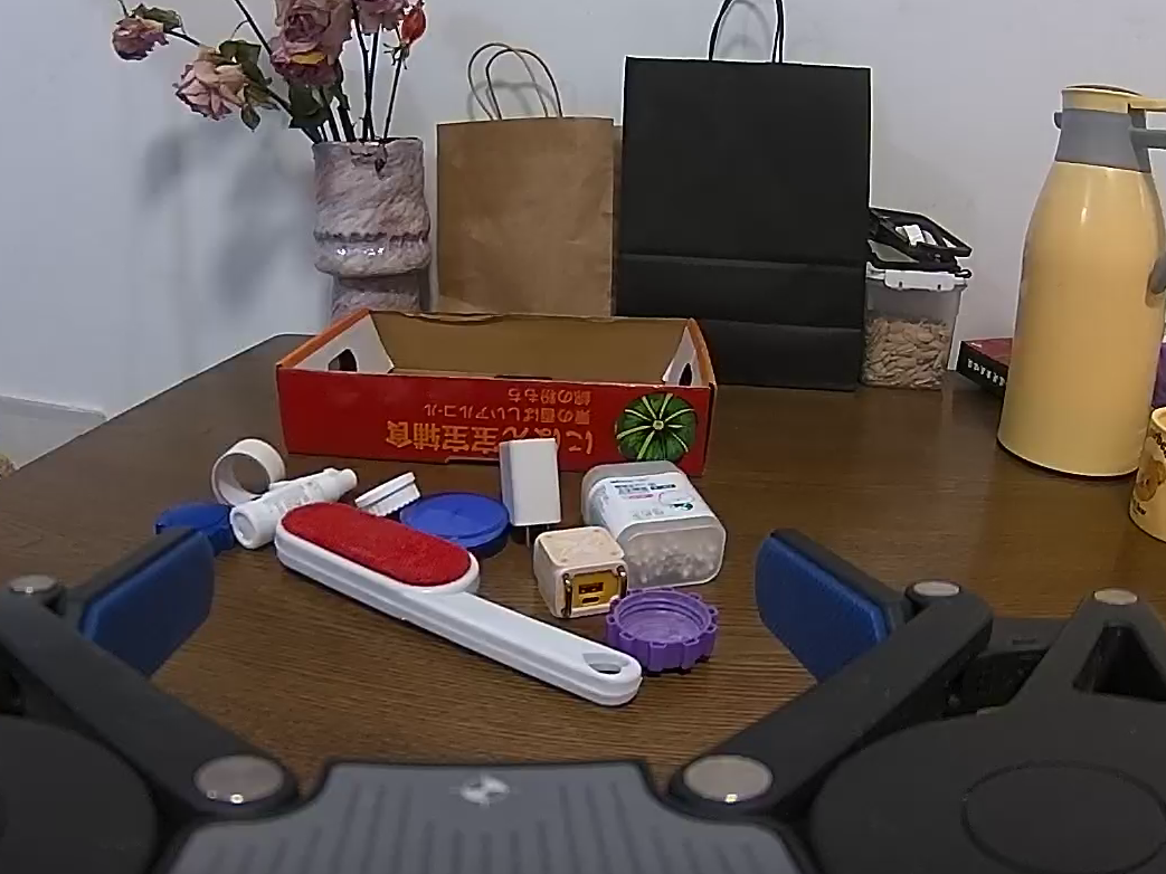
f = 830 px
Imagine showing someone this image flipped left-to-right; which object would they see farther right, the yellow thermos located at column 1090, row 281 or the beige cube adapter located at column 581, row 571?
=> The beige cube adapter
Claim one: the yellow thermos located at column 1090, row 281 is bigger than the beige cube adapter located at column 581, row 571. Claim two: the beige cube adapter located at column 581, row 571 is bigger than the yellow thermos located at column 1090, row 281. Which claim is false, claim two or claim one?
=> Claim two
